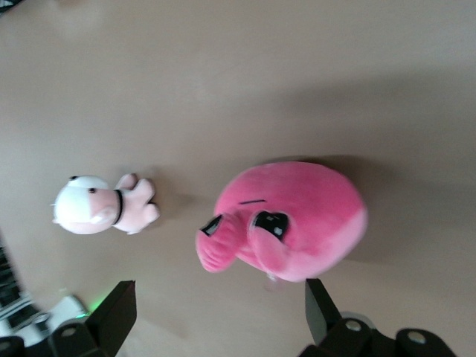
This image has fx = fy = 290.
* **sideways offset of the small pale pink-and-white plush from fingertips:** 0.24 m left
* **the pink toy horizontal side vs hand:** right
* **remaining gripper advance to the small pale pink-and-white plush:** 0.35 m
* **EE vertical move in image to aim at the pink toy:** up
